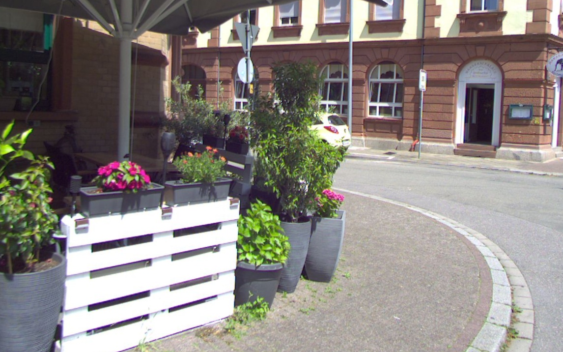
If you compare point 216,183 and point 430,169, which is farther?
point 430,169

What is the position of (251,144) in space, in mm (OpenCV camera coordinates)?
(-242, -252, 3976)

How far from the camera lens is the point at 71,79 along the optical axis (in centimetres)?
591

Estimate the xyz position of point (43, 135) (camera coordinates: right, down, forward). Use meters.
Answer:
(-2.88, -0.46, 5.81)

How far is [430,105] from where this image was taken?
60.8 feet

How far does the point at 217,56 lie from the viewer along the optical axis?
2346 centimetres

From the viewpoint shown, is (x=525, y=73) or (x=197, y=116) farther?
(x=525, y=73)

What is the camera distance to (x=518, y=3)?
16.6 meters

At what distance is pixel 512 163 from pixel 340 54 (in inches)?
318

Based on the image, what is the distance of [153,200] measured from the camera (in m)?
6.76

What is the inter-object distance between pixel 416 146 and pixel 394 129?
48.5 inches

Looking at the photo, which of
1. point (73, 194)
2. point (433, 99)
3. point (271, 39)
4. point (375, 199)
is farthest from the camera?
point (271, 39)

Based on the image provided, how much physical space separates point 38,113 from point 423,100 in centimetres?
1557

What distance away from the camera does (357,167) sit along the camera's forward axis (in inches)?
530

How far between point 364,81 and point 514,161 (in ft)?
21.1

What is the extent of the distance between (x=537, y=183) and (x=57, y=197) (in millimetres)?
10060

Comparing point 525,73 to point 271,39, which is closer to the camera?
point 525,73

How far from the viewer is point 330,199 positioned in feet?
28.5

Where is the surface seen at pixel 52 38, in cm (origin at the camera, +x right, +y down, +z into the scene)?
(-275, -159, 565)

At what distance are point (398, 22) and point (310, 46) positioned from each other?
4.00 metres

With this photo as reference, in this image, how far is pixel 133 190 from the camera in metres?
4.54

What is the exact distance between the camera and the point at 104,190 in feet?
16.4

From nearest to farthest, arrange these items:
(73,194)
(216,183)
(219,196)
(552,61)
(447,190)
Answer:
1. (216,183)
2. (73,194)
3. (219,196)
4. (447,190)
5. (552,61)
